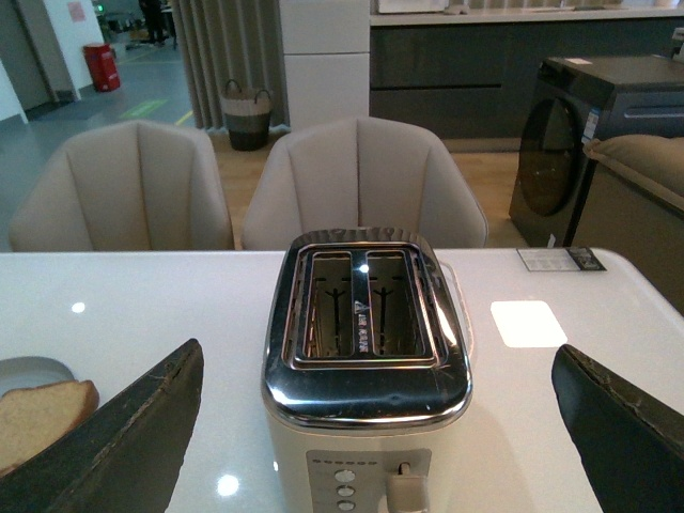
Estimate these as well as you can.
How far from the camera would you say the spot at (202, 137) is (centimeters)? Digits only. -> 92.8
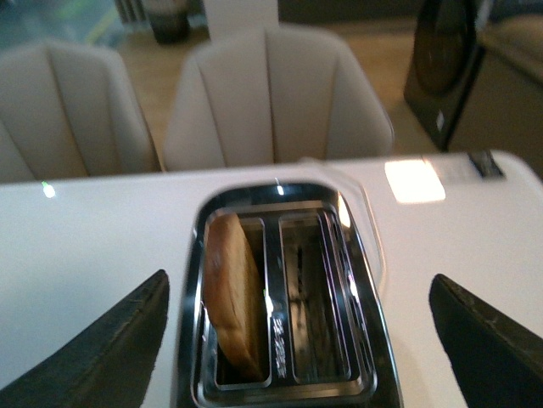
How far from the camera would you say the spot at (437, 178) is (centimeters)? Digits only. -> 61.5
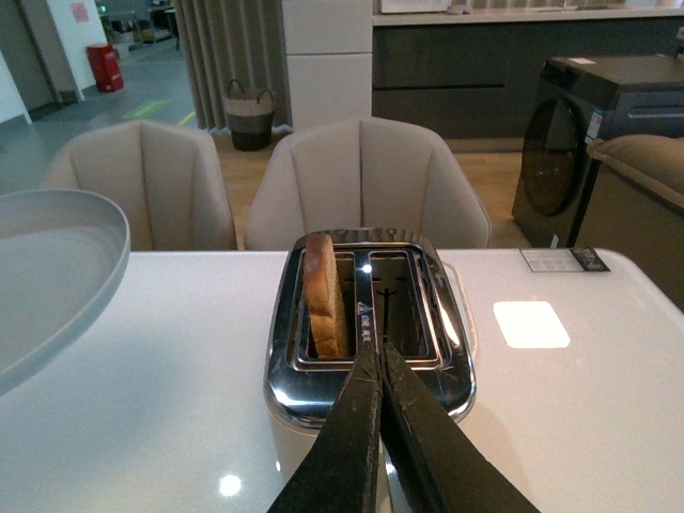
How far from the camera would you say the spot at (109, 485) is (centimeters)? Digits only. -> 42.7
